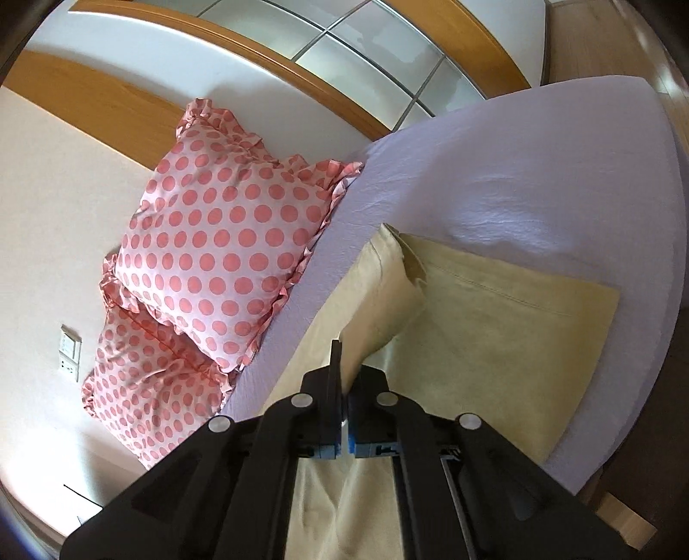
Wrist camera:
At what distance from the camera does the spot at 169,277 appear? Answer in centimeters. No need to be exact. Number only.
39

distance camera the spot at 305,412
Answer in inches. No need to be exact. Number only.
3

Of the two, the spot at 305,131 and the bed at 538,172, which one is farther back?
spot at 305,131

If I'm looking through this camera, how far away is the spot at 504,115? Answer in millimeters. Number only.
168

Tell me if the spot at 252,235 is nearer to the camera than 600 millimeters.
yes

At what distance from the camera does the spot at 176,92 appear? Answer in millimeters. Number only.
433

